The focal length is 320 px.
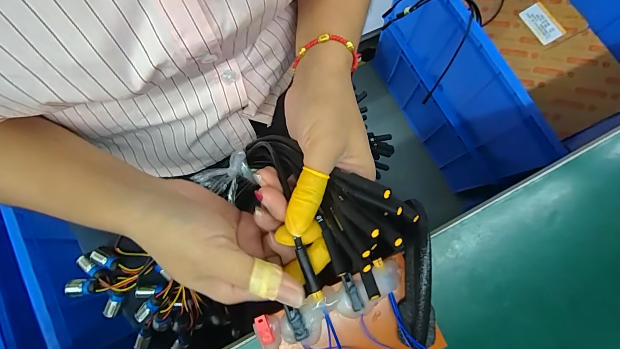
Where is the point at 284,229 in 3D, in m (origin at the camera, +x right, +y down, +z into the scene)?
(-0.019, 0.040, 0.234)

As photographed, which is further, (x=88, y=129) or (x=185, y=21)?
(x=88, y=129)

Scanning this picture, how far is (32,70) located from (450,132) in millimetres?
816

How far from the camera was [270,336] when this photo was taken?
22.1 centimetres

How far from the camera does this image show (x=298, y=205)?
0.745ft

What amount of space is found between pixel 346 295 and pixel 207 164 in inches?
8.69

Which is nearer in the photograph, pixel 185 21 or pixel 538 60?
pixel 185 21

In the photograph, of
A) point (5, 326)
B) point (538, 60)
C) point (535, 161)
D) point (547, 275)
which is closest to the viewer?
point (547, 275)

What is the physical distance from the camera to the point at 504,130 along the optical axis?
26.17 inches

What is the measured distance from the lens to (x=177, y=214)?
216 millimetres

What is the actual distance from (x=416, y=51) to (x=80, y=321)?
2.948 ft

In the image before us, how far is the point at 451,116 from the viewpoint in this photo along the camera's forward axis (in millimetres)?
797

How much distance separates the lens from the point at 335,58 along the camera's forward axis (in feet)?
0.822

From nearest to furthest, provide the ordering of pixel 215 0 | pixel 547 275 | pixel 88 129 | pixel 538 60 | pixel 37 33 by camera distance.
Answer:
pixel 37 33, pixel 215 0, pixel 88 129, pixel 547 275, pixel 538 60

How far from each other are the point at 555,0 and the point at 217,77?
831 mm

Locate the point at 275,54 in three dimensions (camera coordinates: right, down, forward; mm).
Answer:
(-35, -120, 325)

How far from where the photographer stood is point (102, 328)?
1.947ft

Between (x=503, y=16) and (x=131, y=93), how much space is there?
2.833 ft

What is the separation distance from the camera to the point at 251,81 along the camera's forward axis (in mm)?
319

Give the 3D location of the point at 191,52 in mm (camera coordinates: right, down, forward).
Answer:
(-82, -84, 224)

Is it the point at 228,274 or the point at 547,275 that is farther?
the point at 547,275

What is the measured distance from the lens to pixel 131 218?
0.714ft
